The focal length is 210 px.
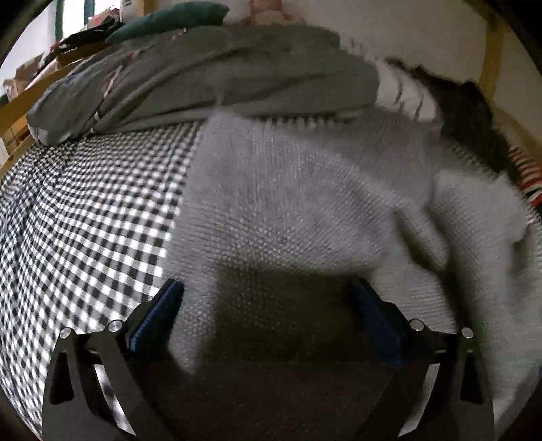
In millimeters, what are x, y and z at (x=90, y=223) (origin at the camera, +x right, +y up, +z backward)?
(-180, 3, -154)

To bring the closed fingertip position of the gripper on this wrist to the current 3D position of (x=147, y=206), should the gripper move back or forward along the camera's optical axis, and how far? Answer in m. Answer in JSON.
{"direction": "forward", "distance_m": 0.038}

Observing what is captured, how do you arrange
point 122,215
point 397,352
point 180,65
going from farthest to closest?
point 180,65
point 122,215
point 397,352

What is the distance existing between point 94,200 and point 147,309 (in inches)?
7.29

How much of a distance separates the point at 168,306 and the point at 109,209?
0.148 metres

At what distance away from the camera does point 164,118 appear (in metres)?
0.272

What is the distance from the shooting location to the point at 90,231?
14.8 centimetres

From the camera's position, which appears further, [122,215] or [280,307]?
[122,215]

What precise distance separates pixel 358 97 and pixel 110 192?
1.266ft

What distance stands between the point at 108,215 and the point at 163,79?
8.59 inches

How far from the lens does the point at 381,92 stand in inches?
10.91

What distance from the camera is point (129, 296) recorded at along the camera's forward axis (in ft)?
0.383

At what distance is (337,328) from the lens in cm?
9.7

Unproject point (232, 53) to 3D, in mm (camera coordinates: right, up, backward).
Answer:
(-55, 260, -233)

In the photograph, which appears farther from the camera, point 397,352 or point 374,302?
point 374,302

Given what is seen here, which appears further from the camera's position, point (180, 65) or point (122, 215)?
point (180, 65)

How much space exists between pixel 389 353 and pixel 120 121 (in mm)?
420

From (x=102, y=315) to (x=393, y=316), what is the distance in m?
0.175

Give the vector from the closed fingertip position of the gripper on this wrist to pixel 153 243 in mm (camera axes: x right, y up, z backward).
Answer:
(-90, 22, -14)

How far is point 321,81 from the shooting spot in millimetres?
266

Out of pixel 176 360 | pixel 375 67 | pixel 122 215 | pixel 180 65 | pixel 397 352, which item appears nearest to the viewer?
pixel 397 352

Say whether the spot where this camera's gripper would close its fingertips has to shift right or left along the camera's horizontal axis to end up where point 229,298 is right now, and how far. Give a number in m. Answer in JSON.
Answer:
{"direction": "left", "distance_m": 0.021}

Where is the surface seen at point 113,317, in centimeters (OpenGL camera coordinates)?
(-10.7, -6.3, -10.4)

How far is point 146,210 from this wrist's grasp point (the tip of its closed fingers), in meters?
0.127

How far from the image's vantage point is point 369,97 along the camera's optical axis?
283 mm

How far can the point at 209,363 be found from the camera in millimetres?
84

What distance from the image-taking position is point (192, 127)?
270 millimetres
